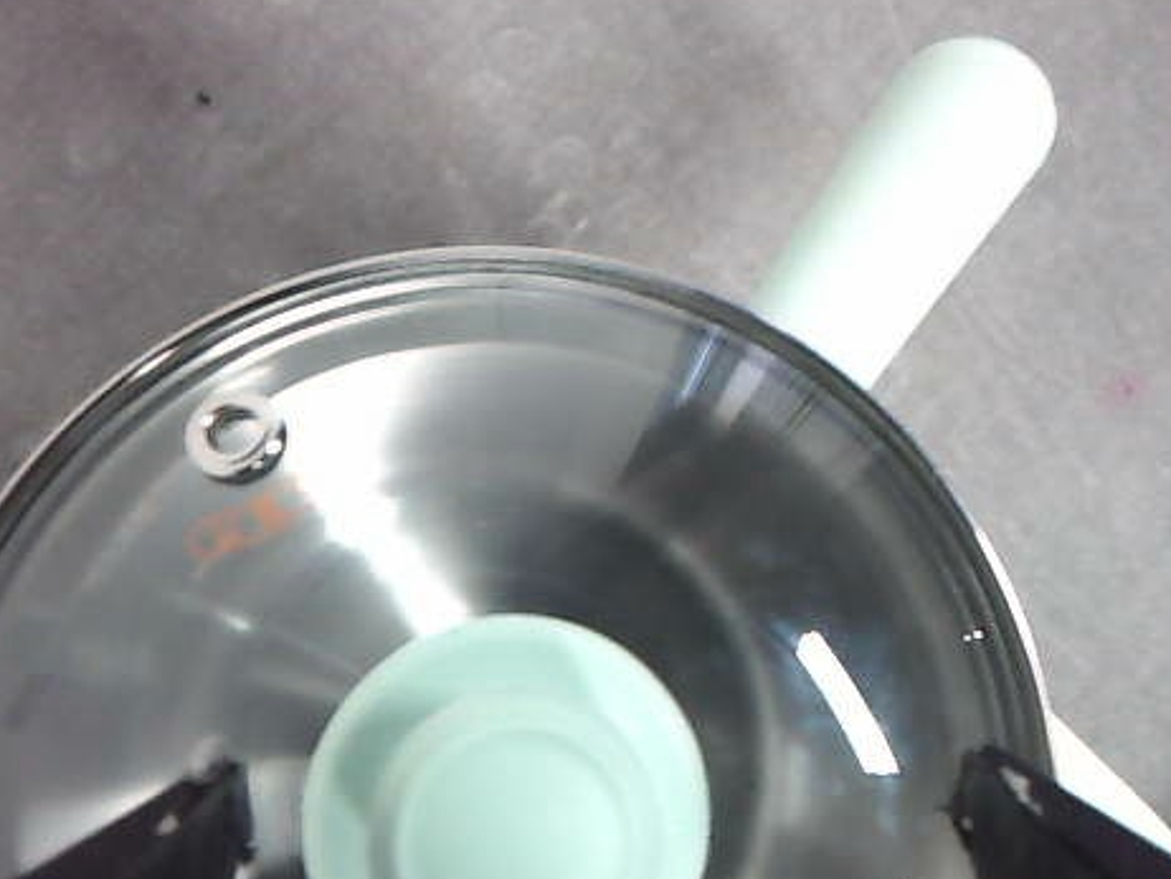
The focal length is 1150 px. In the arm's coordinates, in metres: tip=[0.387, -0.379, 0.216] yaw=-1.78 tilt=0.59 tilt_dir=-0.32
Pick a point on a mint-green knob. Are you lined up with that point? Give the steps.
Mint-green knob: at (508, 824)
Spot straight below the gripper: (616, 789)
Gap right in the image ≈ -0.012 m
Gap up in the image ≈ -0.003 m
Image right, in the arm's axes = (cos(yaw), sin(yaw)) = (cos(-1.78), sin(-1.78)) = (-0.208, -0.978)
Image up, in the arm's axes = (-sin(yaw), cos(yaw)) = (0.978, -0.208)
Move = gap right × image right + gap up × image up = -0.012 × (-0.208, -0.978) + (-0.003) × (0.978, -0.208) = (0.000, 0.012) m
New position = tip + move = (0.387, -0.379) + (0.000, 0.012) = (0.387, -0.367) m
Length of the move = √(0.000² + 0.012²) = 0.012 m
Lined up (within 0.02 m)? 0.012 < 0.02, so yes
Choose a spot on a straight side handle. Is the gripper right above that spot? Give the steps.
Straight side handle: at (906, 208)
Spot straight below the gripper: (616, 789)
Gap right in the image ≈ 0.056 m
Gap up in the image ≈ 0.099 m
Image right, in the arm's axes = (cos(yaw), sin(yaw)) = (cos(-1.78), sin(-1.78)) = (-0.208, -0.978)
Image up, in the arm's axes = (-sin(yaw), cos(yaw)) = (0.978, -0.208)
Move = gap right × image right + gap up × image up = 0.056 × (-0.208, -0.978) + 0.099 × (0.978, -0.208) = (0.085, -0.075) m
New position = tip + move = (0.387, -0.379) + (0.085, -0.075) = (0.472, -0.454) m
Length of the move = √(0.085² + (-0.075)²) = 0.113 m
Lined up (within 0.02 m)? 0.113 ≥ 0.02, so no
